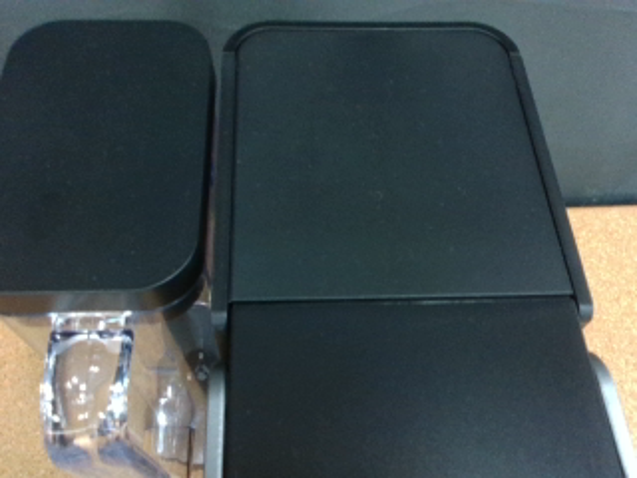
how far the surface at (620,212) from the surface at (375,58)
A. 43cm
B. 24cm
A. 43cm
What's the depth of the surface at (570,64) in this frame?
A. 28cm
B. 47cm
B. 47cm
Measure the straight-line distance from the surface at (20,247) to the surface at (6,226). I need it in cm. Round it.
1cm.
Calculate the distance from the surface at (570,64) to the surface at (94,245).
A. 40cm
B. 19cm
A. 40cm
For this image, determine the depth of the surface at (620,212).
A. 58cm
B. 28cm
A. 58cm
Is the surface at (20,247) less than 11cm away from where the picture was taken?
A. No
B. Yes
A. No
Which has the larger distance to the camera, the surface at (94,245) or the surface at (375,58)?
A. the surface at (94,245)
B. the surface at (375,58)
B. the surface at (375,58)
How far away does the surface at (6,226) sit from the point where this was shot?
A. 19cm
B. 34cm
A. 19cm
